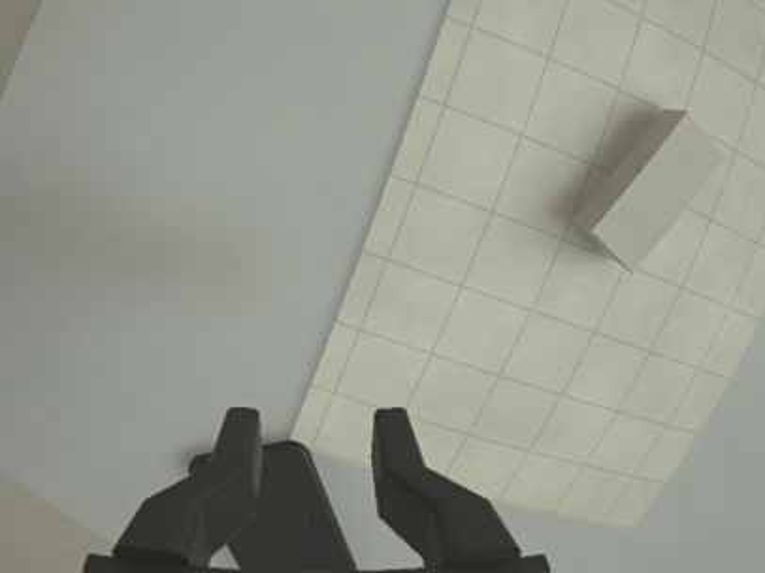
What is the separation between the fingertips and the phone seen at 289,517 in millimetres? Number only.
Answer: 166
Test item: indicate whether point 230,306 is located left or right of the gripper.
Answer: left
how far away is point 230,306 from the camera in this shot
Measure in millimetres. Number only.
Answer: 274
